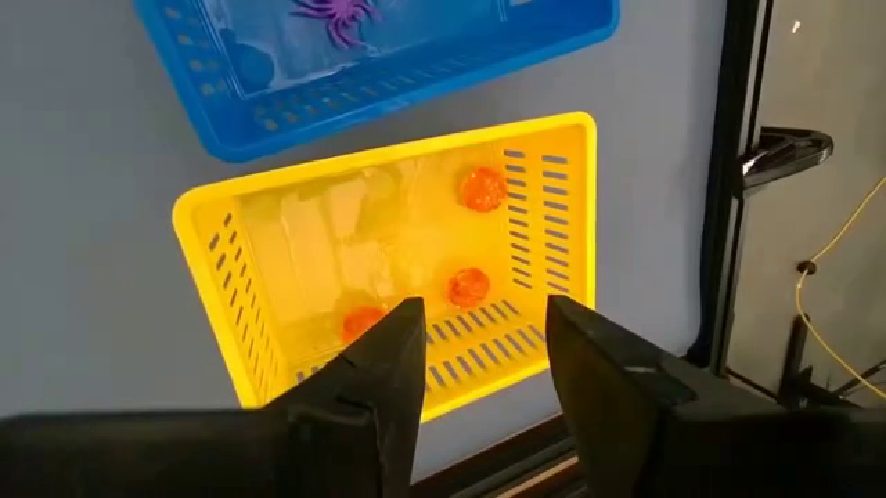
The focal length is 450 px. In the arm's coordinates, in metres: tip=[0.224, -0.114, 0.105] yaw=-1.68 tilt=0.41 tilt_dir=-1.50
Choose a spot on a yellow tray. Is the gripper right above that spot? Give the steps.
Yellow tray: at (327, 235)
Where the gripper would land: (367, 224)
Error right in the picture ≈ -0.019 m
Error up in the picture ≈ -0.004 m
Picture right, in the arm's axes = (cos(yaw), sin(yaw)) = (cos(-1.68), sin(-1.68)) = (-0.109, -0.994)
Picture up, in the arm's axes = (-sin(yaw), cos(yaw)) = (0.994, -0.109)
Move = error right * picture right + error up * picture up = -0.019 * (-0.109, -0.994) + (-0.004) * (0.994, -0.109) = (-0.002, 0.019) m
Target = tip + move = (0.224, -0.114) + (-0.002, 0.019) = (0.222, -0.095) m
Distance to move = sqrt((-0.002)^2 + 0.019^2) = 0.019 m
Lined up (within 0.02 m)? 0.019 < 0.02, so yes
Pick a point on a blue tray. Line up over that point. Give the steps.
Blue tray: at (278, 89)
Where the gripper would land: (367, 224)
Error right in the picture ≈ -0.034 m
Error up in the picture ≈ 0.059 m
Picture right, in the arm's axes = (cos(yaw), sin(yaw)) = (cos(-1.68), sin(-1.68)) = (-0.109, -0.994)
Picture up, in the arm's axes = (-sin(yaw), cos(yaw)) = (0.994, -0.109)
Move = error right * picture right + error up * picture up = -0.034 * (-0.109, -0.994) + 0.059 * (0.994, -0.109) = (0.062, 0.027) m
Target = tip + move = (0.224, -0.114) + (0.062, 0.027) = (0.286, -0.087) m
Distance to move = sqrt(0.062^2 + 0.027^2) = 0.068 m
Lined up before moving (within 0.02 m)? 0.068 >= 0.02, so no
